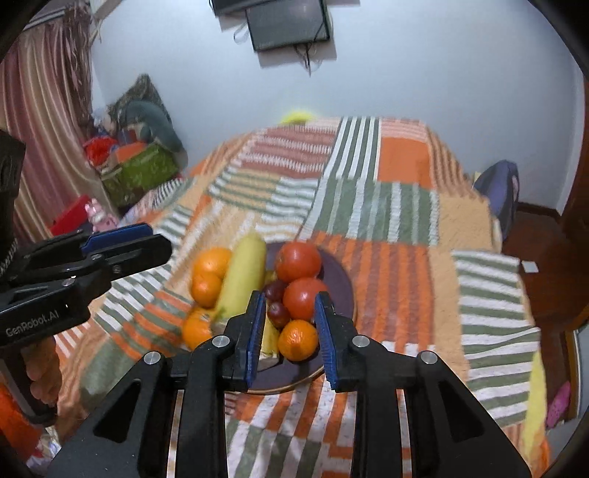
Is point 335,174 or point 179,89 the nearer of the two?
point 335,174

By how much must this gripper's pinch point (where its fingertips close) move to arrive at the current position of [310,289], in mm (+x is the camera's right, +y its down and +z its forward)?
(20, 6, 77)

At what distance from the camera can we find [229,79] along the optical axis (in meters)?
1.041

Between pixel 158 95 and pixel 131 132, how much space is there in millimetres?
326

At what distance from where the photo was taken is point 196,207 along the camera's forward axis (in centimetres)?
37.7

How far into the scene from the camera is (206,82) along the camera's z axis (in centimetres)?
106.9

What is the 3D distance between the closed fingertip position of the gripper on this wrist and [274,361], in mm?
89

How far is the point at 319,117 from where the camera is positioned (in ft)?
3.657

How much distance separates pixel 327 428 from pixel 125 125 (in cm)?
183.6

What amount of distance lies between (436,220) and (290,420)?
0.349 meters

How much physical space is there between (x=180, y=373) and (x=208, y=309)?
0.507 feet

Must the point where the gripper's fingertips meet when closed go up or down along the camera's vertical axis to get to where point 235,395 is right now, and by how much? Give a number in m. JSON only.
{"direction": "down", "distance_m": 0.103}

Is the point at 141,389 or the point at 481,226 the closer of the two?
the point at 141,389

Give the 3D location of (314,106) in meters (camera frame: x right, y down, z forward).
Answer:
(0.147, -0.750, 1.075)

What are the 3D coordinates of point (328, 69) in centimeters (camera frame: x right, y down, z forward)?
(20.8, -89.6, 90.1)

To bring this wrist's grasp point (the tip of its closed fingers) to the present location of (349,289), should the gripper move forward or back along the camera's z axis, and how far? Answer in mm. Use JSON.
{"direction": "forward", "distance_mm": 92}

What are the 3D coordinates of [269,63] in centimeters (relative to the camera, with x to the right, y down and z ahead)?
(-9.9, -97.3, 93.6)

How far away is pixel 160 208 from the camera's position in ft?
1.596

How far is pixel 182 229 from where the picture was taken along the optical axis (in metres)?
0.404

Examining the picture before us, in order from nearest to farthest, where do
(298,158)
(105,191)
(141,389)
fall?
(141,389) < (298,158) < (105,191)

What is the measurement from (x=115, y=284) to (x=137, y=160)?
4.106 ft

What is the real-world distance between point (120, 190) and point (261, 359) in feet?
5.333

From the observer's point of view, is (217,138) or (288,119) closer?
(288,119)

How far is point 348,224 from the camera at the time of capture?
0.355m

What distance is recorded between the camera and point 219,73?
102.1 cm

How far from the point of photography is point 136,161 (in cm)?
117.2

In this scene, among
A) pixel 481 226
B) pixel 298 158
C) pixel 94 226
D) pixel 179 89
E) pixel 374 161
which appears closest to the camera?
pixel 481 226
